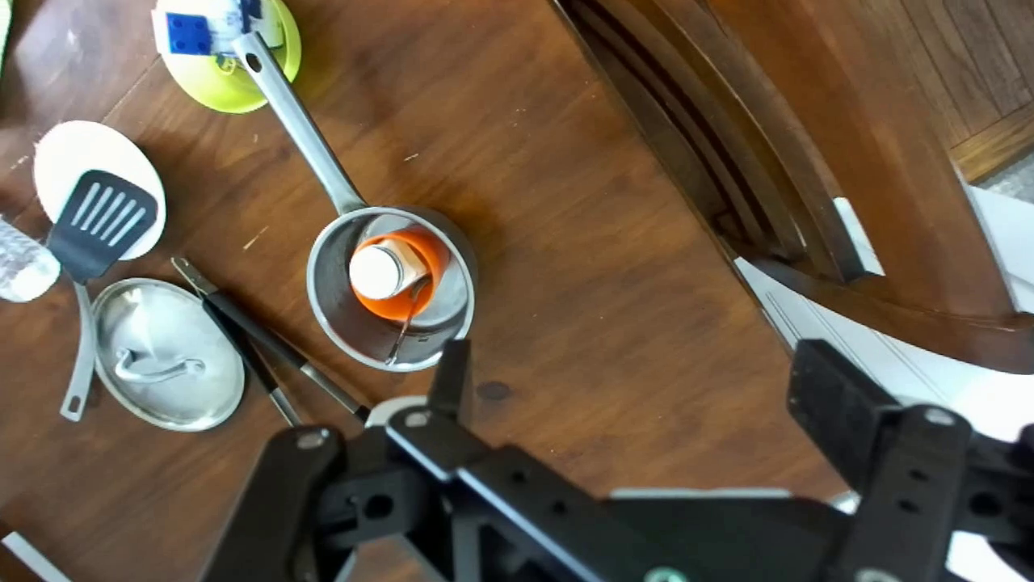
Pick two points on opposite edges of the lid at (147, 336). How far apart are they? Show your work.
Real size ≈ 19.4 cm
Opposite edges: (111, 287), (214, 426)
Size in pixels = sqrt((214 - 111)^2 + (426 - 287)^2) = 173 px
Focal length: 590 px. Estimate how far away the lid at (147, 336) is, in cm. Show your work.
Depth = focal length * real size / size in pixels = 590 * 19.4 / 173 = 66.2 cm
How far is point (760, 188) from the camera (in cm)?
54.8
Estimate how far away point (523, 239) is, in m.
0.574
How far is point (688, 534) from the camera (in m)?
0.088
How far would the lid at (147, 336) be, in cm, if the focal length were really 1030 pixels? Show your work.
Depth = focal length * real size / size in pixels = 1030 * 19.4 / 173 = 115.5 cm
